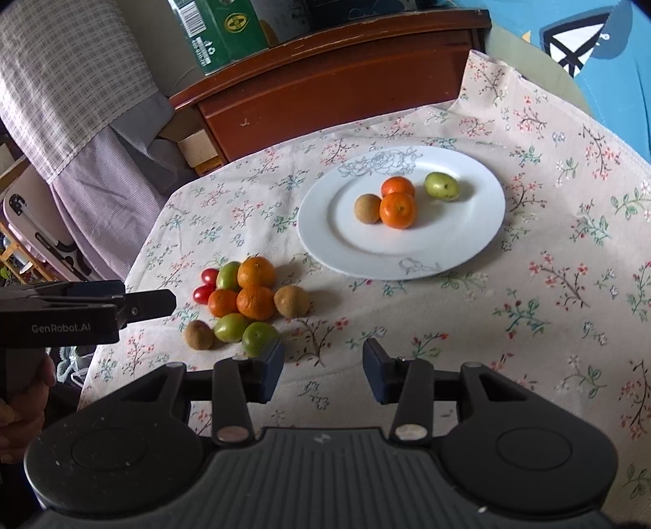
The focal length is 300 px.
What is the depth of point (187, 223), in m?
0.423
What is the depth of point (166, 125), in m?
0.601
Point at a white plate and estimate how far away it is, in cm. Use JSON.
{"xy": [448, 234], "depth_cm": 24.2}
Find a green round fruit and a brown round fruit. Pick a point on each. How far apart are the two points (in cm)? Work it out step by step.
Green round fruit: at (229, 329), depth ≈ 23.7 cm
Brown round fruit: at (367, 206), depth ≈ 26.8 cm
Gap in the image plane ≈ 15.8 cm
Depth gap = 26.8 - 23.7 = 3.1 cm
Distance = √(gap in the image plane² + depth gap²) = √(15.8² + 3.1²) = 16.1 cm
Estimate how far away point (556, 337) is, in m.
0.156
